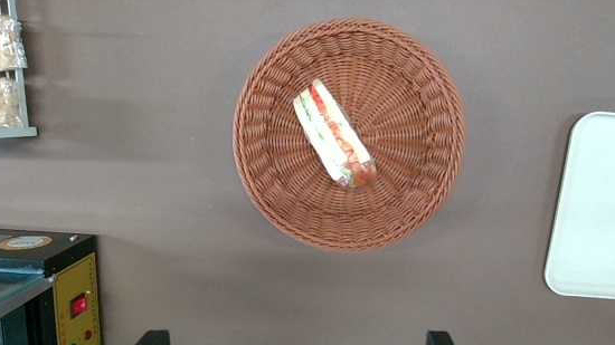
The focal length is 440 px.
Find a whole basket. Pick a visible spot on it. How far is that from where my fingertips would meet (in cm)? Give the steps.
Where the fingertips would meet: at (301, 337), depth ≈ 16.3 cm
Whole basket: at (399, 97), depth ≈ 57.9 cm
Ahead = object depth - fingertip depth = 57.9 - 16.3 = 41.6 cm
Right of the fingertips ≈ 10.0 cm
Down from the fingertips ≈ -18.8 cm
Distance = sqrt(ahead^2 + right^2 + down^2) = sqrt(41.6^2 + 10.0^2 + (-18.8)^2) = 46.7 cm
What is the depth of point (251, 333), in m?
0.669
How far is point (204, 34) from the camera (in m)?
0.581
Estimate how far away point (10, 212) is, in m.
0.638
